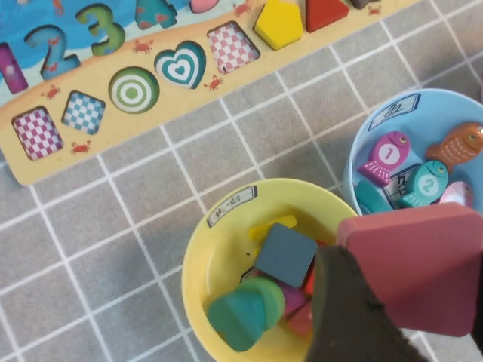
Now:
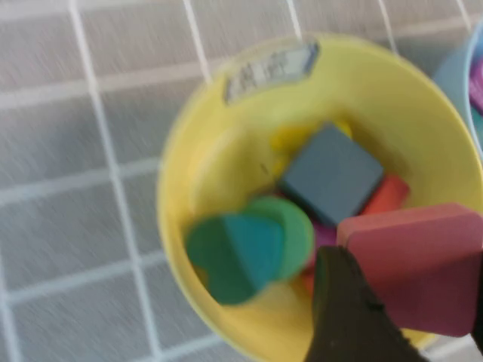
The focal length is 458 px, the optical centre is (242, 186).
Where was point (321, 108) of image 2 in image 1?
[274, 208]
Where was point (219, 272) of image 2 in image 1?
[230, 329]
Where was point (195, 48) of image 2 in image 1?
[189, 187]
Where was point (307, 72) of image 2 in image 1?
[256, 195]
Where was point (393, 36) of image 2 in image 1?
[315, 139]
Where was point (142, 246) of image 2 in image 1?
[184, 320]
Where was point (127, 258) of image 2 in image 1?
[179, 331]
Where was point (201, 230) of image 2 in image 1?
[214, 306]
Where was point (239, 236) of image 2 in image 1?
[236, 306]
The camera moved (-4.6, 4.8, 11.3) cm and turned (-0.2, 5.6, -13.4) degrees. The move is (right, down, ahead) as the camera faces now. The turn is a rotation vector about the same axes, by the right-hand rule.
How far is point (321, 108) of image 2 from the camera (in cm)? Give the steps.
In image 1: (274, 208)
Lens distortion: small
Without the rotation = (274, 208) rotated by (0.2, -5.6, 13.4) degrees = (224, 208)
Shift in y = 208 - 108 = 100 px
Pixels from centre = 208 - 186 = 22 px
Depth = (focal length * move down - pixels from centre * move ahead) / shift = (458 * 4.8 - 22 * 11.3) / 100 = (2198.4 - 248.6) / 100 = 1949.8 / 100 = 19.5 cm
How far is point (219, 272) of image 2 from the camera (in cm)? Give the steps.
In image 1: (230, 329)
Lens distortion: small
Without the rotation = (230, 329) rotated by (0.2, -5.6, 13.4) degrees = (152, 317)
Shift in x = 152 - 219 = -67 px
Pixels from centre = 152 - 242 = -90 px
Depth = (focal length * move right - pixels from centre * move ahead) / shift = (458 * (-4.6) - (-90) * 11.3) / (-67) = (-2106.8 - (-1017)) / (-67) = -1089.8 / (-67) = 16.3 cm
